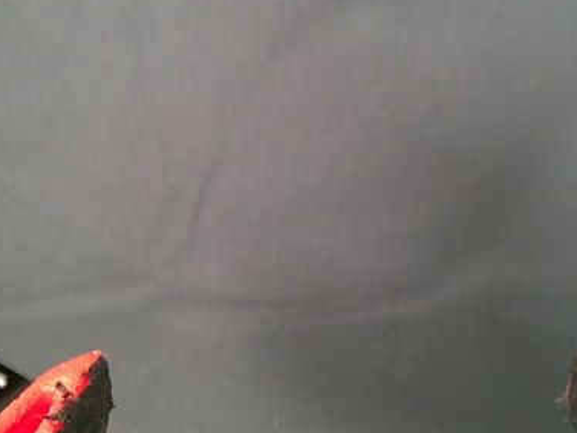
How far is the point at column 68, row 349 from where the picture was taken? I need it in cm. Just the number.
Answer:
21.1
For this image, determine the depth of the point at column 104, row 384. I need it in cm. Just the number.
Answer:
9.1
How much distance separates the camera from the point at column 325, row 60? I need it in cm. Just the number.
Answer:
17.1
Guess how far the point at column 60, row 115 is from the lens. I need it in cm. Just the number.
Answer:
18.7
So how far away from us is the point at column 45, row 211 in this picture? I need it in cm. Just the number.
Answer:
19.7
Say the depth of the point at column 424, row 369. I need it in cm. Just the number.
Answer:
19.4
